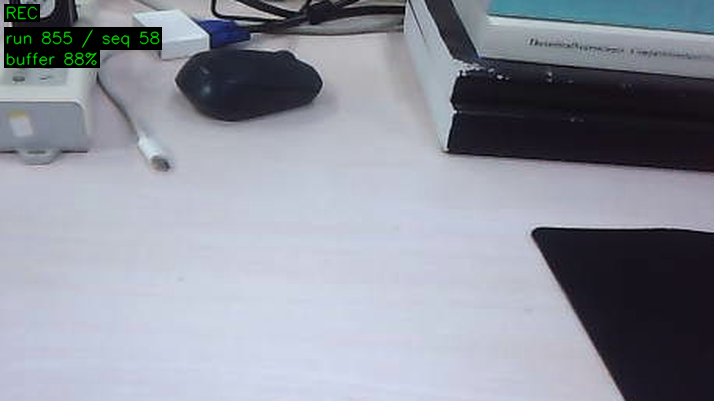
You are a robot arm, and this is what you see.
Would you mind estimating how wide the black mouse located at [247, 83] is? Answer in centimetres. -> 4.5 centimetres
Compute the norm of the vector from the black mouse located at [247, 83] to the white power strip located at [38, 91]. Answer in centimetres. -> 12.4 centimetres
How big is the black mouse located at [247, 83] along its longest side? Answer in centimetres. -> 9.6 centimetres
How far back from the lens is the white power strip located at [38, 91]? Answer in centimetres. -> 38.4 centimetres
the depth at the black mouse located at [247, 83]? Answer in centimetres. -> 44.0 centimetres
